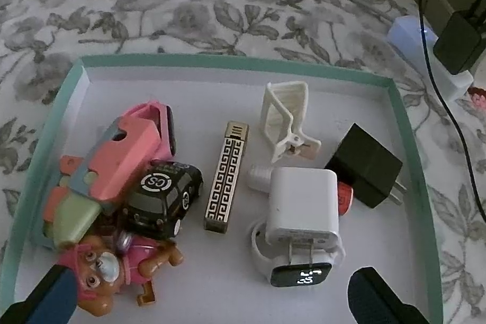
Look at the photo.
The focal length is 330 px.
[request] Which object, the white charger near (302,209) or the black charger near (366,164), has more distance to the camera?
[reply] the black charger
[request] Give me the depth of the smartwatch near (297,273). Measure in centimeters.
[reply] around 18.3 centimeters
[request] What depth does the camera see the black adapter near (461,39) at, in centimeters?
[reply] around 23.9 centimeters
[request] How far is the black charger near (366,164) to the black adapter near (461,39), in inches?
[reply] around 7.7 inches
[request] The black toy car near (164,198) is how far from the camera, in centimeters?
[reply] around 17.8 centimeters
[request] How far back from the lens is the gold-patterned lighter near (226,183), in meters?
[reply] around 0.217 meters
